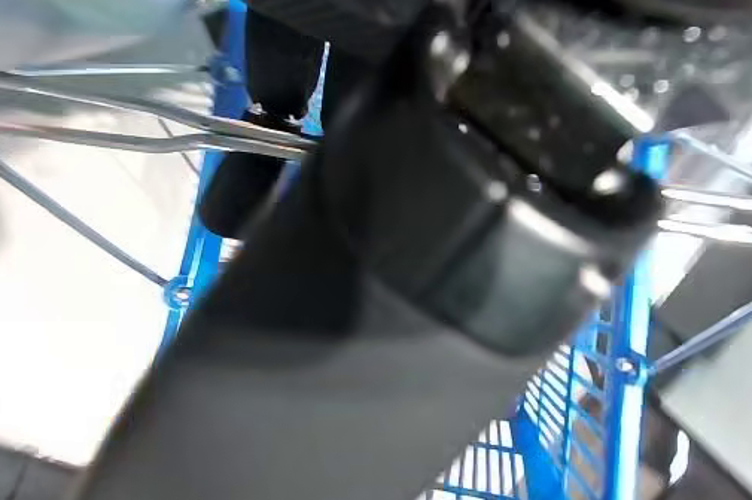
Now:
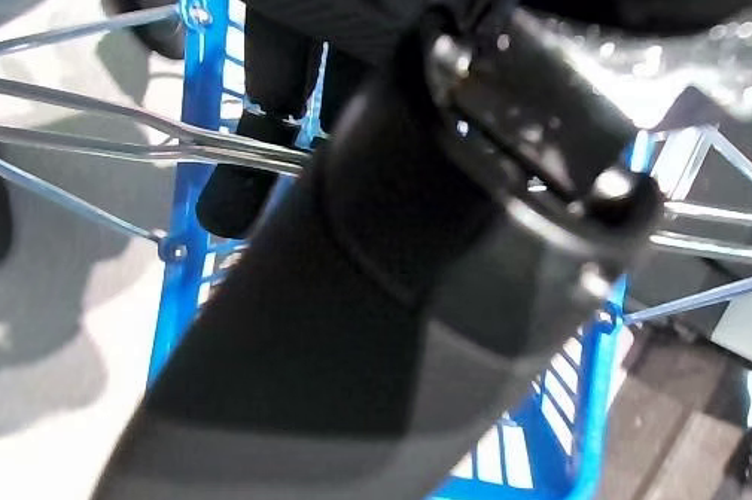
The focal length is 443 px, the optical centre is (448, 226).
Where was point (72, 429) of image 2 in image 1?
[100, 378]
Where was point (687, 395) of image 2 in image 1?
hidden
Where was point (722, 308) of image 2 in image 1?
[676, 382]
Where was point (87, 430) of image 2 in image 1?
[112, 382]
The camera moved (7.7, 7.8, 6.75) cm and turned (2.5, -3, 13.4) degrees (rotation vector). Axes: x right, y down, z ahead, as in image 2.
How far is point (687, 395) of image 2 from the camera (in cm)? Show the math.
Match in image 1: hidden, so can't triangulate
Depth: about 76.6 cm
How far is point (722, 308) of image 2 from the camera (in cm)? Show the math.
Match in image 1: (676, 382)
Lens distortion: small
Corrected for the turn = (676, 382) rotated by (-2.5, 3, -13.4) degrees = (744, 346)
Shift in y = 346 - 308 = 38 px
Pixels from centre = 346 - 226 = 120 px
Depth = (focal length * move down - pixels from centre * move ahead) / shift = (443 * 7.8 - 120 * 6.75) / 38 = (3455.4 - 810) / 38 = 2645.4 / 38 = 69.6 cm
